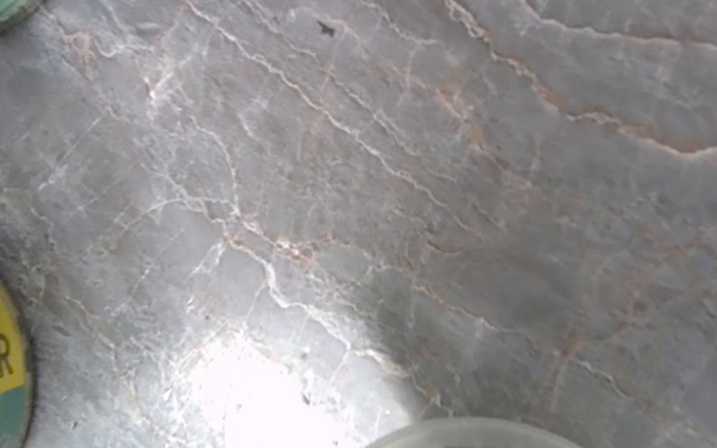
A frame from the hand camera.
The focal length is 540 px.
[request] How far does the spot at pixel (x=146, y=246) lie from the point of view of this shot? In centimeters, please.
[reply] 15.9 cm
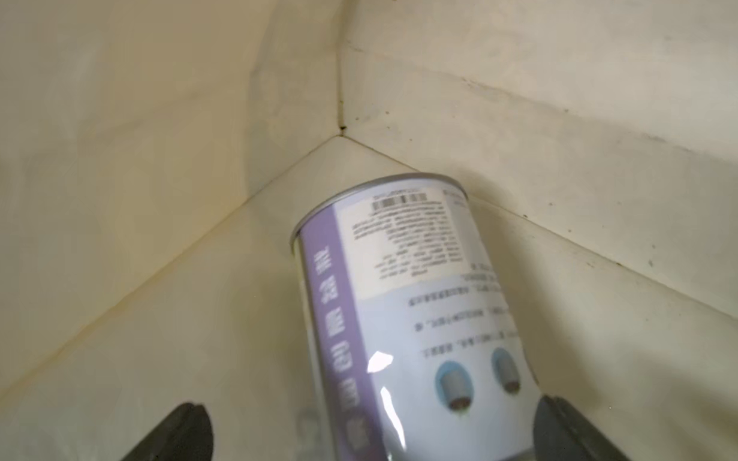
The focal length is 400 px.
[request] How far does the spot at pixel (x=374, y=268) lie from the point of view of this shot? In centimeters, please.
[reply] 15.4 cm
